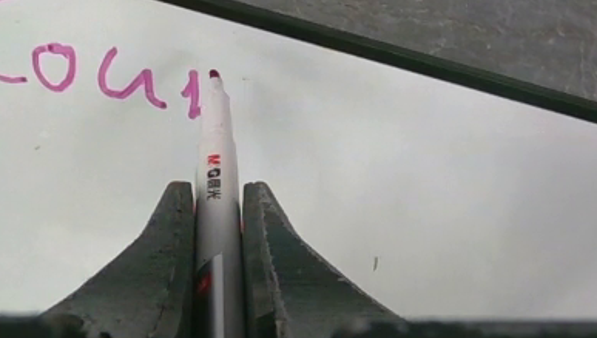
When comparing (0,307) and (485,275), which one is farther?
(0,307)

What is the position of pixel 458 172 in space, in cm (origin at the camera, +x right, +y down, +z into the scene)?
(5.1, 0.1, 22.2)

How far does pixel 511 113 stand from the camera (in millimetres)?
210

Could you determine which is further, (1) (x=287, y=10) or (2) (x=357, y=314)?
(1) (x=287, y=10)

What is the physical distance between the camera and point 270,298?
0.282 ft

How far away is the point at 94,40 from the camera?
0.219 metres

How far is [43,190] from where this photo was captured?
0.261 meters

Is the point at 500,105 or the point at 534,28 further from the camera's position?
the point at 534,28

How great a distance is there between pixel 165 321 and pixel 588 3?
42.1cm

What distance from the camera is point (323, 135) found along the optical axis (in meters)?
0.222

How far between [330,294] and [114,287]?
28 mm

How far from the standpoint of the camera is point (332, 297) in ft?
0.287

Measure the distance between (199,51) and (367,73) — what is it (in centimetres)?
5.4

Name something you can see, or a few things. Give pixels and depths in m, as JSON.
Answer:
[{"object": "marker", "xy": [215, 141], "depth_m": 0.162}]

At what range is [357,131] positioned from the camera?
0.219 meters

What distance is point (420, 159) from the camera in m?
0.221

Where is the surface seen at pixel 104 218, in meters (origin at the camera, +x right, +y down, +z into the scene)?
(-0.079, 0.020, 0.265)

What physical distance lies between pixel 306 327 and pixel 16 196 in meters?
0.224
